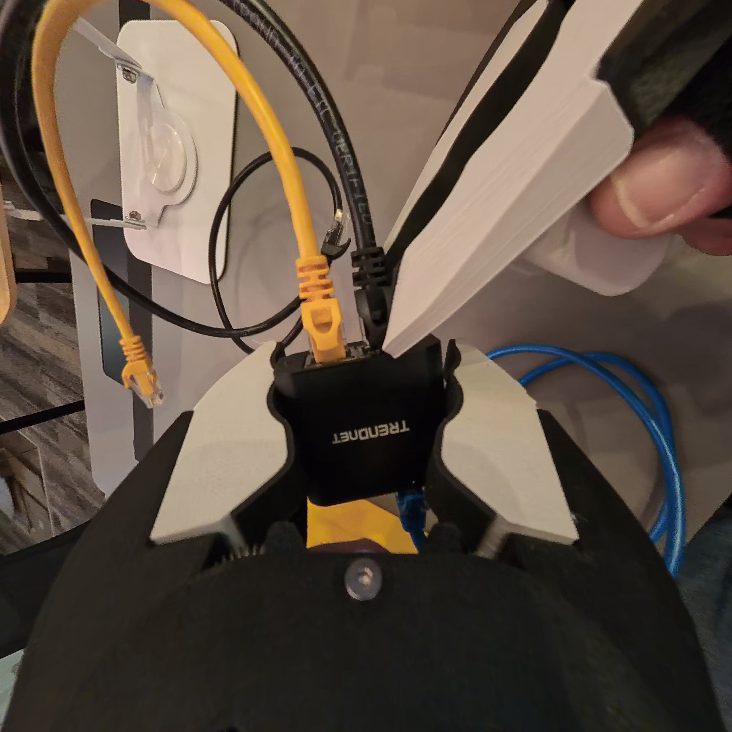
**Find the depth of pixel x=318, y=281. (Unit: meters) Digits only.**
0.090

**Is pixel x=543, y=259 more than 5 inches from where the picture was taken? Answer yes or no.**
no

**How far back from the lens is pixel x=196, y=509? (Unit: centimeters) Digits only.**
6.3

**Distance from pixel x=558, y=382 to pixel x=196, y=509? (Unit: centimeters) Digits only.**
24.1

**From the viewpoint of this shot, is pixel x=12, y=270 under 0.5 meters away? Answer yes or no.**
yes

